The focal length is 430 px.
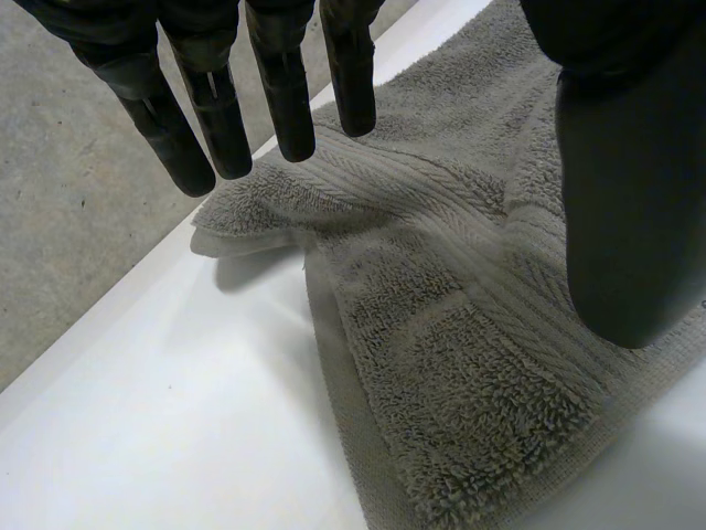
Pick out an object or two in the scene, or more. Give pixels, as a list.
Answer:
- towel [462,331]

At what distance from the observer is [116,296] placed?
0.527 metres

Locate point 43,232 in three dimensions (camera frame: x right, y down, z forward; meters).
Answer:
(-0.386, -0.045, 0.534)

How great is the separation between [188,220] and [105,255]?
0.116 meters

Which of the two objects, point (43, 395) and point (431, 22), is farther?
point (431, 22)

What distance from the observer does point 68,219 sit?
0.545 meters

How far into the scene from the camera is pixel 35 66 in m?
0.499

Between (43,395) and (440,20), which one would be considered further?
(440,20)

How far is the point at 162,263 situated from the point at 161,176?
0.518 feet

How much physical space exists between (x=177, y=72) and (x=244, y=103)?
97mm

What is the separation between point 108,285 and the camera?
0.582m

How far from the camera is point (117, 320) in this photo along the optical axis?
0.438 metres

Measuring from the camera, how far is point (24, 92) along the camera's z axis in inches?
19.60

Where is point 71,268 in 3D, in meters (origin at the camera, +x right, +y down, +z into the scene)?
(-0.367, 0.000, 0.556)

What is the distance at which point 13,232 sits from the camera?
0.518 m

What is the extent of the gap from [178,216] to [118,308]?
7.12 inches

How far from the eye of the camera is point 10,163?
504 mm
